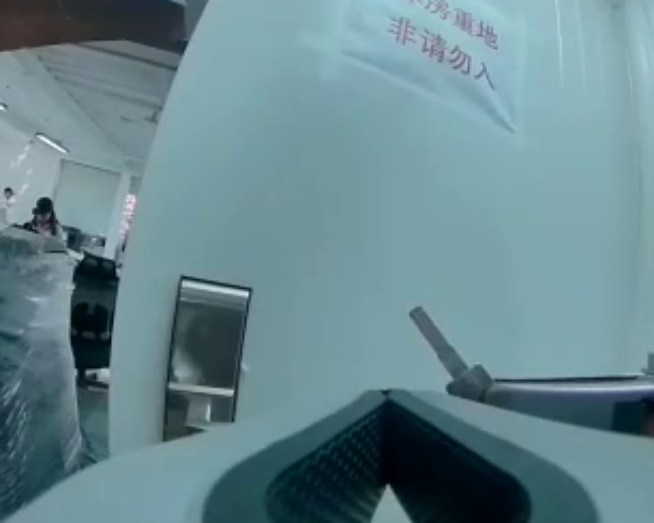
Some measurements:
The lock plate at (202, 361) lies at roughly 30.9 cm from the camera.
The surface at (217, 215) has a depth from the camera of 31.4 cm.
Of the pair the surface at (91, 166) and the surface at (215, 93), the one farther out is the surface at (91, 166).
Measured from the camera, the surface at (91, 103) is 288.0 cm away.
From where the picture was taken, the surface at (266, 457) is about 7.3 cm away.
